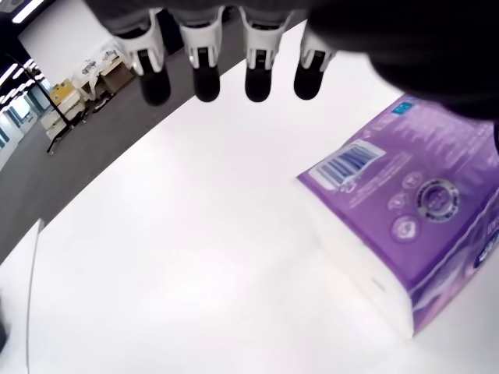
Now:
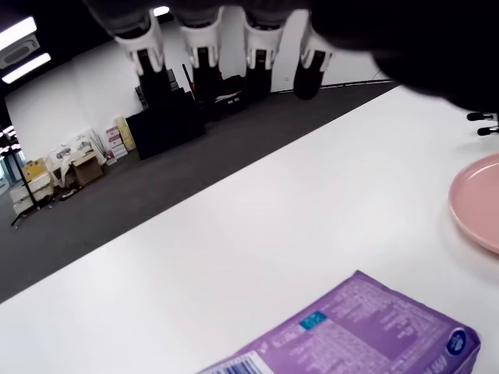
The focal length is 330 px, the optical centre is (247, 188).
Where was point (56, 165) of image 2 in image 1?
[83, 80]
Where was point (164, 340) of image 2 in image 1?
[248, 180]
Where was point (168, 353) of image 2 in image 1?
[255, 190]
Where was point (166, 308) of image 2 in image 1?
[243, 153]
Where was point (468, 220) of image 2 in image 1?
out of view
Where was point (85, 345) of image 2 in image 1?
[164, 210]
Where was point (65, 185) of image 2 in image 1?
[96, 96]
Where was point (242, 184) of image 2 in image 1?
[289, 43]
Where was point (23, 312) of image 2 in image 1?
[87, 208]
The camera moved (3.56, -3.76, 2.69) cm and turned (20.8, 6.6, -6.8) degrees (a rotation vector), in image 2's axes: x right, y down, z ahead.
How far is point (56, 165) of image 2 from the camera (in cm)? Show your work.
In image 1: (83, 80)
Lens distortion: too large to triangulate
Depth: about 452.8 cm
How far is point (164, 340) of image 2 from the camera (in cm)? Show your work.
In image 1: (248, 180)
Lens distortion: too large to triangulate
Depth: about 26.4 cm
